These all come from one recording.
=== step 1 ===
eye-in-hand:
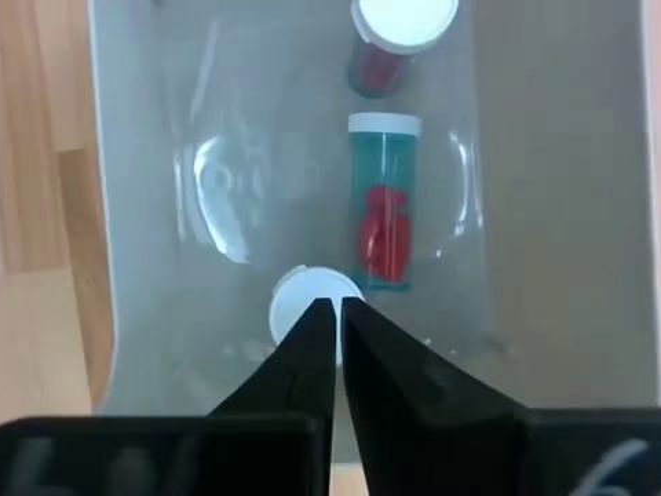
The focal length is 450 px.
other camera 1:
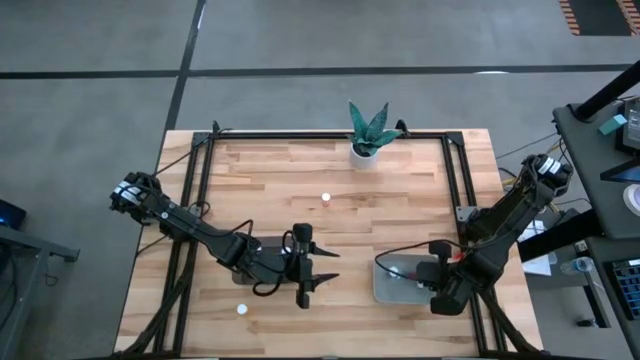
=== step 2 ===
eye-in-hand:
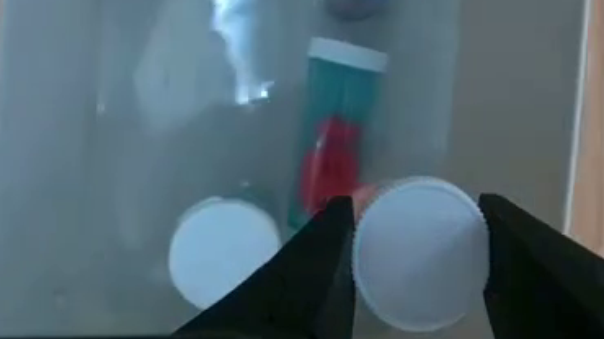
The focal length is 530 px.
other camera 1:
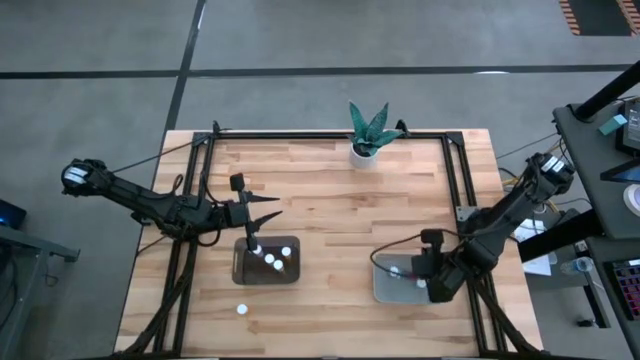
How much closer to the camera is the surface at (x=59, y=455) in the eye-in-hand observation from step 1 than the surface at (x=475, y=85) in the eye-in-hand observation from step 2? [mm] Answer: 149 mm
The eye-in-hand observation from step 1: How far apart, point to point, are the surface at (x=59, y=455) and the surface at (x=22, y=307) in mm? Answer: 172 mm
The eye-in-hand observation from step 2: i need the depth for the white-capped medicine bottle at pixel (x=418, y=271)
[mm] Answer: 94 mm
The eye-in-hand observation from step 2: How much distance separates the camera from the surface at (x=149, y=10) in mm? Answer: 186 mm
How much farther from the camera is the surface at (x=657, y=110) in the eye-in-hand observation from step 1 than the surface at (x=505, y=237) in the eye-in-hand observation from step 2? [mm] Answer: 97 mm
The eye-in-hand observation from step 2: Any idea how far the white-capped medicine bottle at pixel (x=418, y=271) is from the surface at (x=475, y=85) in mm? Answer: 109 mm
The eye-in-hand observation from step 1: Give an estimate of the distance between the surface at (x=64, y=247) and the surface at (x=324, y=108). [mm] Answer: 117 mm
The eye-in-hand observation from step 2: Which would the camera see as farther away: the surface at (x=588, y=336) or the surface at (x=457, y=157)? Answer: the surface at (x=457, y=157)
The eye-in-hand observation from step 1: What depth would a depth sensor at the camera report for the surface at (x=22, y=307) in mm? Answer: 171 mm
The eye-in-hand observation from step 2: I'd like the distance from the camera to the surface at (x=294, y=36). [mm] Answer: 187 mm
